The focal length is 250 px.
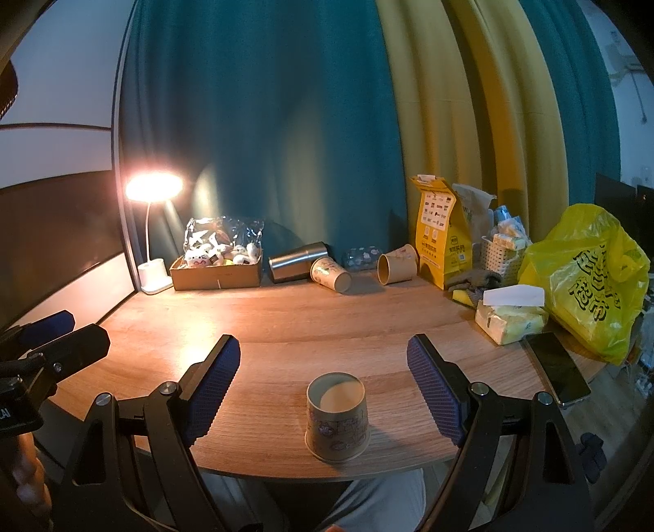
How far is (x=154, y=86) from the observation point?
0.460m

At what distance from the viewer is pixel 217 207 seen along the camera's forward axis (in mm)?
648

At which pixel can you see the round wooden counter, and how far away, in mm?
(311, 327), 451 mm

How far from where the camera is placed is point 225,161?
60.2 cm

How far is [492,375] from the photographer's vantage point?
0.908ft

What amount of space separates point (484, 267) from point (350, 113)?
520mm

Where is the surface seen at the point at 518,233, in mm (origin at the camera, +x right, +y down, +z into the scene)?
(403, -73, 409)

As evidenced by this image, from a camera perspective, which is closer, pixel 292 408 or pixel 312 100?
pixel 292 408

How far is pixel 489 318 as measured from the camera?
34.7cm

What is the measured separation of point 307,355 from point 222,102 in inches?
25.83

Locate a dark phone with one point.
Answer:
(558,368)

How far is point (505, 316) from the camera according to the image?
12.73 inches

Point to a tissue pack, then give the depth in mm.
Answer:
(511,314), 324 mm

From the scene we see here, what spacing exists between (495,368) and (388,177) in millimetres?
560

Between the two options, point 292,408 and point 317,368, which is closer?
point 292,408

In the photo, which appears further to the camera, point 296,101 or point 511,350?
point 296,101

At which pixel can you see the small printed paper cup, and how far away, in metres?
[337, 417], 0.184 metres

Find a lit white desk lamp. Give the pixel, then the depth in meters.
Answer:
(153, 276), 0.613 meters

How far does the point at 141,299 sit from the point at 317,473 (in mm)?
635

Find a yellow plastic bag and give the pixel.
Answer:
[589, 282]

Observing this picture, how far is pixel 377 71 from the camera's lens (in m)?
0.540

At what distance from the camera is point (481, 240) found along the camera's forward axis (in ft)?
1.690

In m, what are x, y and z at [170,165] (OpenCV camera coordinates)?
(-0.435, -0.290, 0.574)
